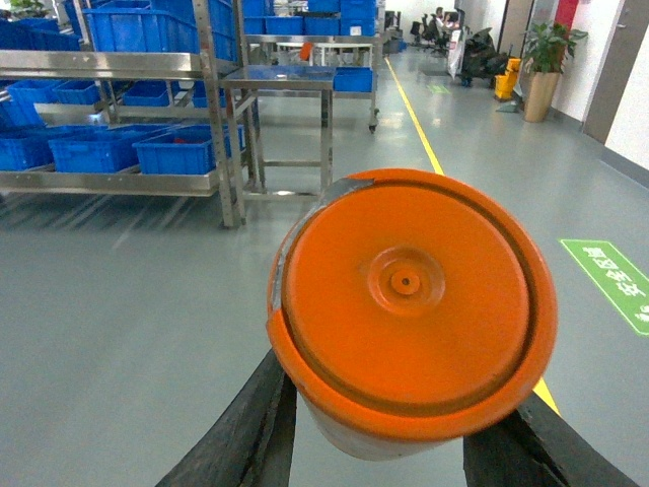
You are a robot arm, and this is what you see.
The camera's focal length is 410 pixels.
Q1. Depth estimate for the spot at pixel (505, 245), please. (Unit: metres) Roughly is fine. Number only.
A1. 0.07

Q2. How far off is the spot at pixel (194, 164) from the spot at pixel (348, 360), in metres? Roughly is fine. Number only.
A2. 2.09

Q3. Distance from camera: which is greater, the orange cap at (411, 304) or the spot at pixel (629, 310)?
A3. spot at pixel (629, 310)

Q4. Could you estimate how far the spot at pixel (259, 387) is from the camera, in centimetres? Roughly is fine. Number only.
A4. 7

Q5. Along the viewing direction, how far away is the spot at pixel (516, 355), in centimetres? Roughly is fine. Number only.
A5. 6

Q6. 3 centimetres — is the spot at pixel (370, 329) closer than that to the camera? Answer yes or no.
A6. No.

